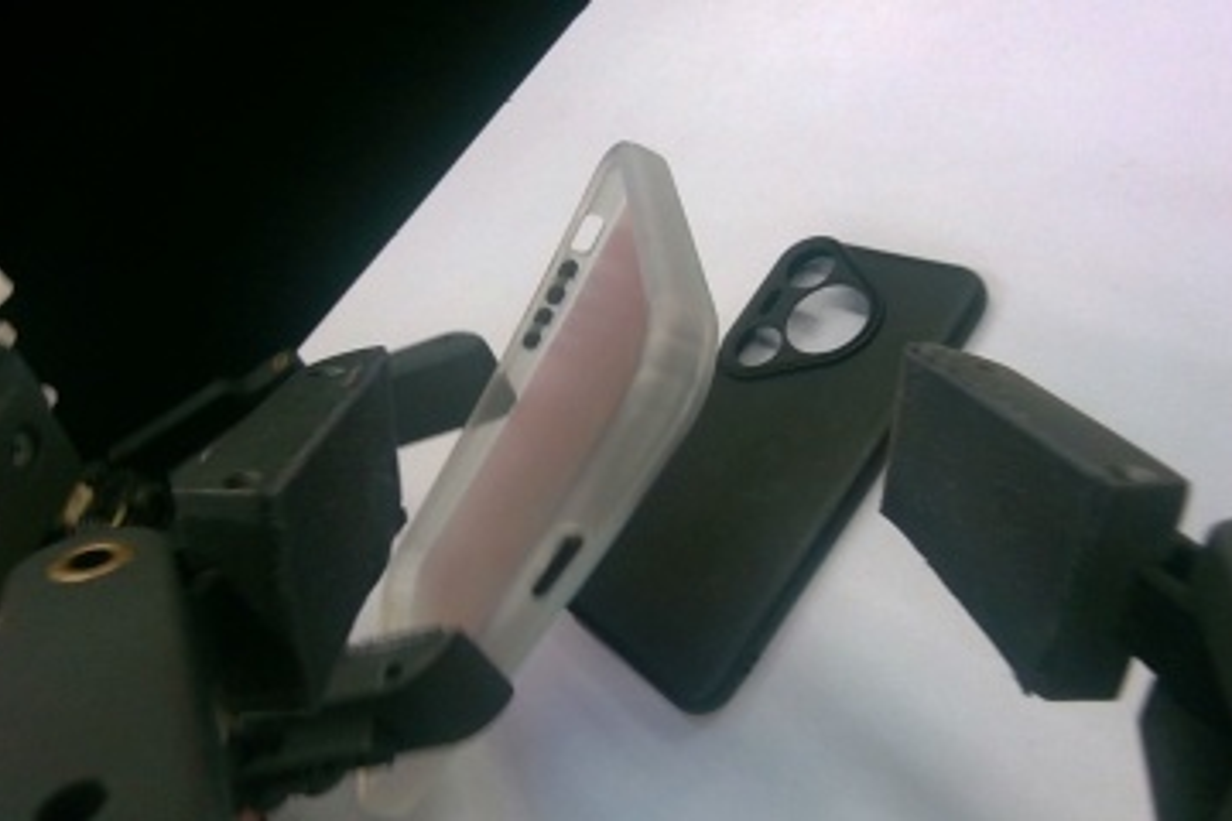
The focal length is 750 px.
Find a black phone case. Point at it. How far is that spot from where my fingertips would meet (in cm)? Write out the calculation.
Where the fingertips would meet: pixel (649, 453), depth ≈ 11.2 cm
Black phone case: pixel (720, 549), depth ≈ 23.3 cm
Ahead = object depth - fingertip depth = 23.3 - 11.2 = 12.1 cm
Right of the fingertips ≈ 3.2 cm
Down from the fingertips ≈ 3.7 cm
Total distance = sqrt(ahead^2 + right^2 + down^2) = sqrt(12.1^2 + 3.2^2 + 3.7^2) = 13.1 cm
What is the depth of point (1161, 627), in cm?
6.9
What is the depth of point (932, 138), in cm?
28.6
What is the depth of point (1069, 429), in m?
0.079
